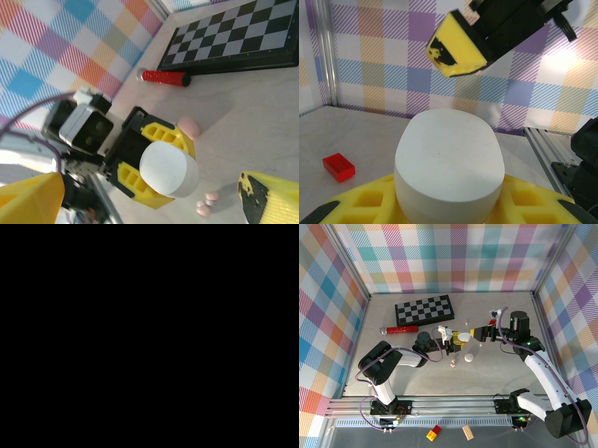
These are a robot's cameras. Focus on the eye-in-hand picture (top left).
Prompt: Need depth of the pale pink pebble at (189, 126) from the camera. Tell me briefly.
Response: Roughly 41.4 centimeters.

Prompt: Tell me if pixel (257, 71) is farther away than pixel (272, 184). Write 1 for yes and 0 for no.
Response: 1

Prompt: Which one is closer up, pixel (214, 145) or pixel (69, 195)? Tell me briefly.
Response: That would be pixel (214, 145).

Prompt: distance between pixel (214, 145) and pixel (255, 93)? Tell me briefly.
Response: Around 13.5 centimeters, point to point.

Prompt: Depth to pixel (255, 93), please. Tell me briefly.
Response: I'd say 37.2 centimeters.

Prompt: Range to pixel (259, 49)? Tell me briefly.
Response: Its depth is about 36.8 centimeters.

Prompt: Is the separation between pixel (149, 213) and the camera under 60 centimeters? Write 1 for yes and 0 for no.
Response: 1

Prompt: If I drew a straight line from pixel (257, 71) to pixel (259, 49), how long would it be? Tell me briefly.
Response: Best guess: 4.7 centimeters.

